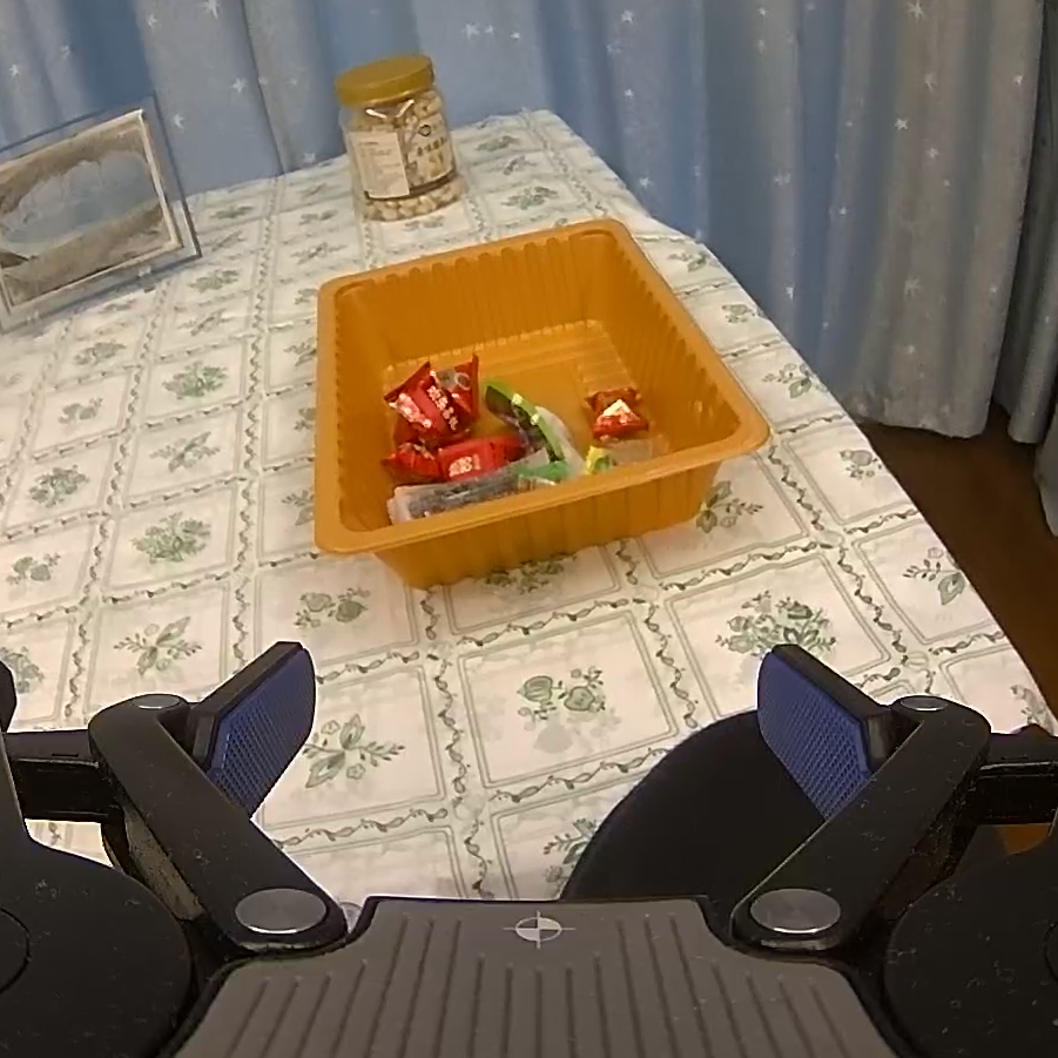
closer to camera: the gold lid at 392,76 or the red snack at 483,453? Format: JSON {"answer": "red snack"}
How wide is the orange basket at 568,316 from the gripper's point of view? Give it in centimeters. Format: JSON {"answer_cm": 21.2}
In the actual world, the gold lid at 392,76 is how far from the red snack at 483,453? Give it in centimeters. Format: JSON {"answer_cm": 44.2}
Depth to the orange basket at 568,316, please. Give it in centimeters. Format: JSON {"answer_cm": 61.3}
